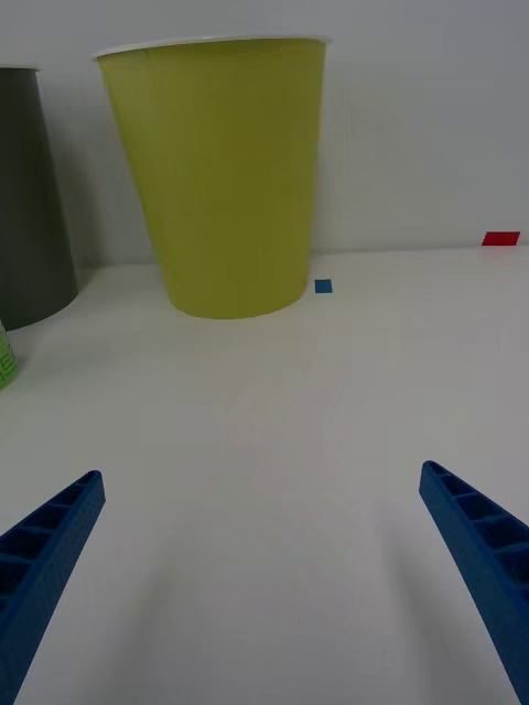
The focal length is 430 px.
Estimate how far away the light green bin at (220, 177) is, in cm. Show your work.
Real span ≈ 23.1 cm
Edge pixels: (210, 38), (217, 319)
Span in the image = sqrt((217 - 210)^2 + (319 - 38)^2) = 281 px
Distance = focal length * real span / span in the image = 430 * 23.1 / 281 = 35.3 cm
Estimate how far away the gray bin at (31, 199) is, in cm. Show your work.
Real span ≈ 22.2 cm
Edge pixels: (39, 94), (39, 321)
Span in the image = 321 - 94 = 227 px
Distance = focal length * real span / span in the image = 430 * 22.2 / 227 = 42.1 cm
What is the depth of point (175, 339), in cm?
40.7
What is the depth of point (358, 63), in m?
0.46
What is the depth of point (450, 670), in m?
0.17
